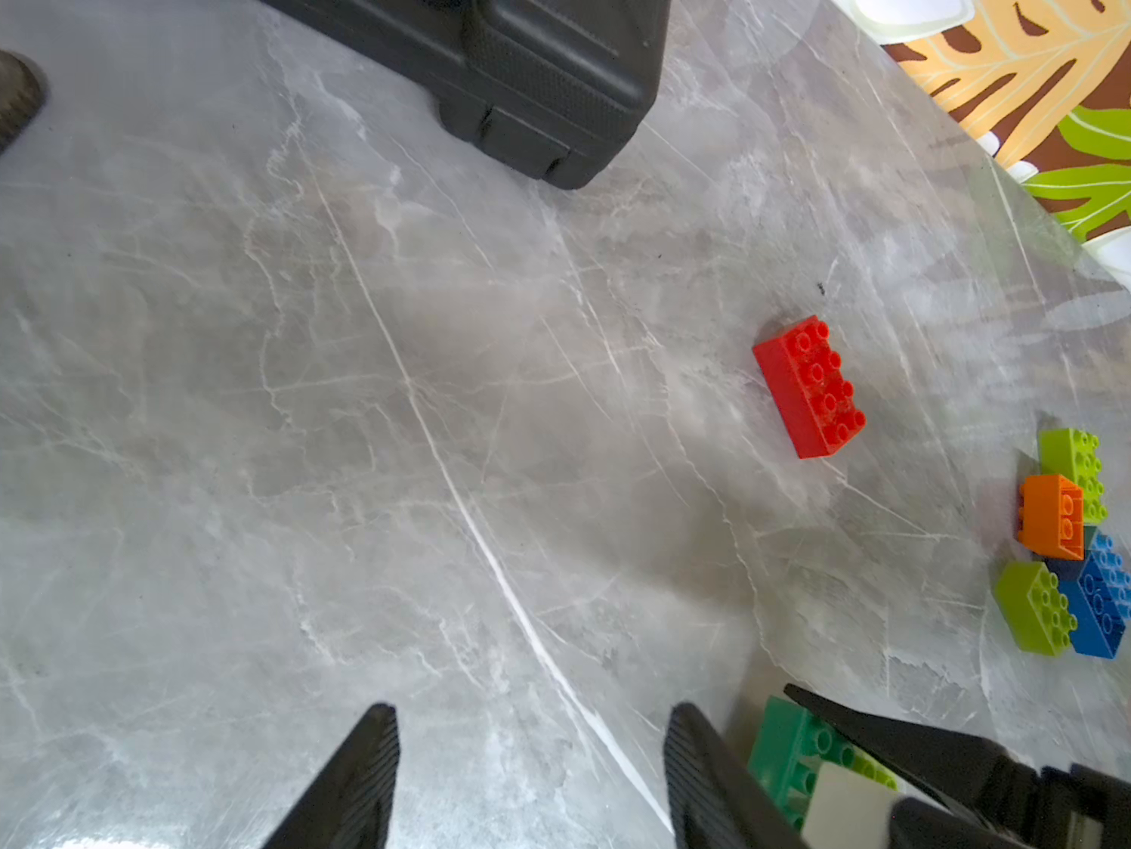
From the lens, the lone red brick at (811, 387) is about two hundred sixty-three millimetres away.
Along its longest axis, the lone red brick at (811, 387) measures sixty-five millimetres.
The lone red brick at (811, 387) measures thirty-eight millimetres across.
